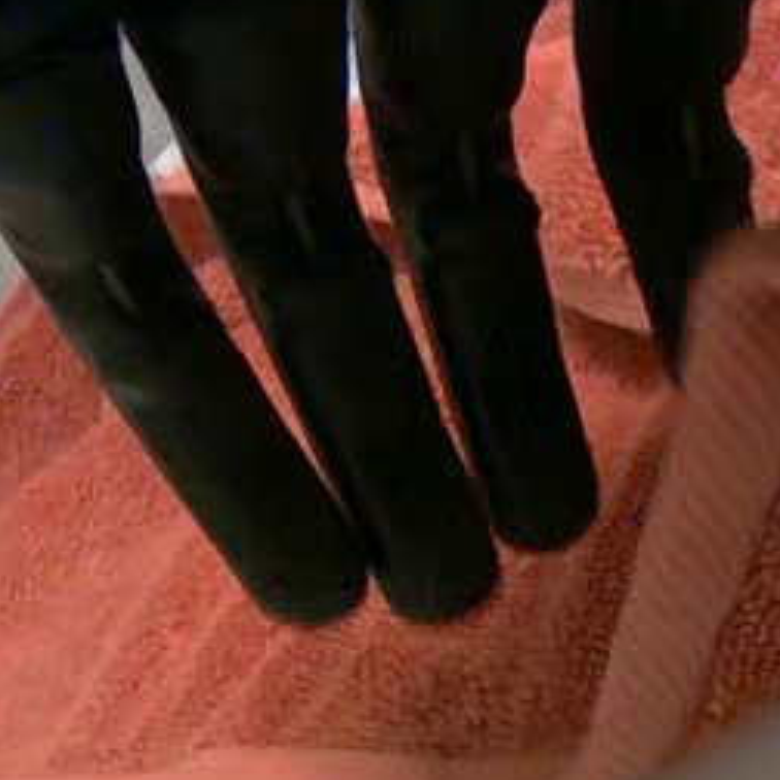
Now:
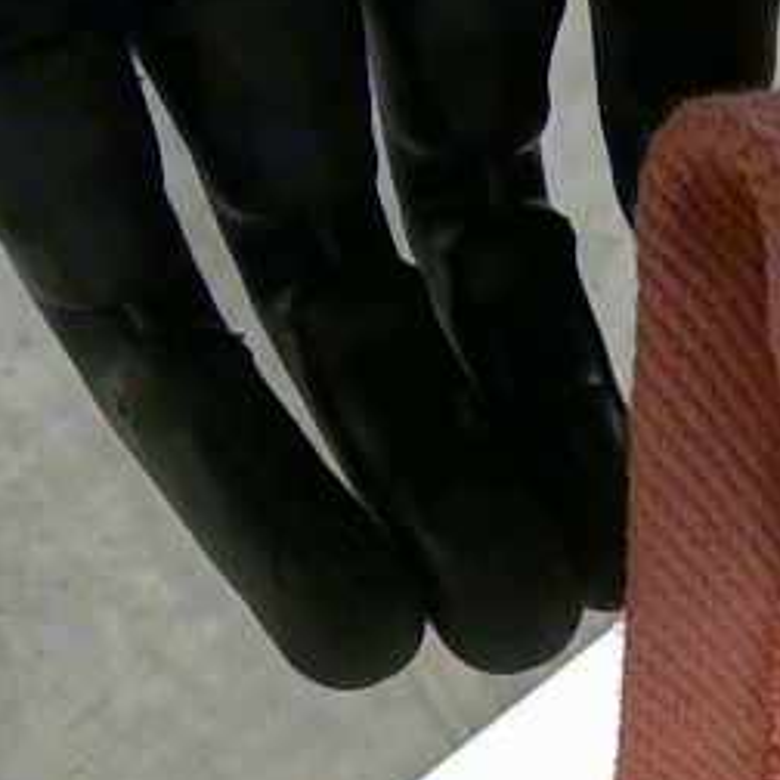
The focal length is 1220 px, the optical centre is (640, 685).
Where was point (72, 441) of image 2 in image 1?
out of view
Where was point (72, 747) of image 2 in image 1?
out of view
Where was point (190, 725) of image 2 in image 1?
out of view
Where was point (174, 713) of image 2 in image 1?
out of view
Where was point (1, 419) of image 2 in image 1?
out of view
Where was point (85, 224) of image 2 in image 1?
on the gripper
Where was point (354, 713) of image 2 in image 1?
out of view
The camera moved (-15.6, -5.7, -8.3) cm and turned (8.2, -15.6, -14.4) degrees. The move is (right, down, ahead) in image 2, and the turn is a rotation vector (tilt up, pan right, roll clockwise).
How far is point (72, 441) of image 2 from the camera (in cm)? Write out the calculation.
Match in image 1: out of view, so can't triangulate
Depth ≈ 60.3 cm
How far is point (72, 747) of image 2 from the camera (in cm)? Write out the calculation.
Match in image 1: out of view, so can't triangulate
Depth ≈ 62.9 cm
